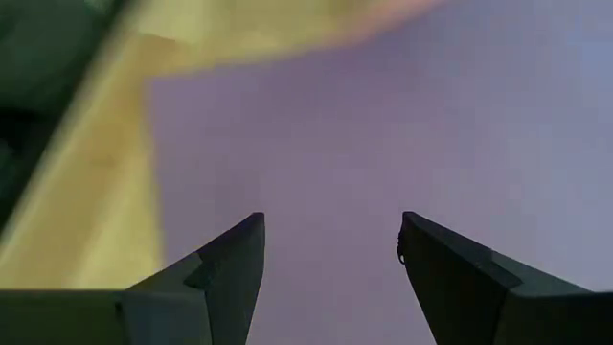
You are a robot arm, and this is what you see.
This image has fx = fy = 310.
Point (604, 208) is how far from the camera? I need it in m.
0.152 m

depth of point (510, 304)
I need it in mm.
57 mm

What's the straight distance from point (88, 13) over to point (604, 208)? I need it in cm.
34.6 cm

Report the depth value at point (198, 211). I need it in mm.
171 mm

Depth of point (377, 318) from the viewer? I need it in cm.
14.6 cm

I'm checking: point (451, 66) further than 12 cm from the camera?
Yes

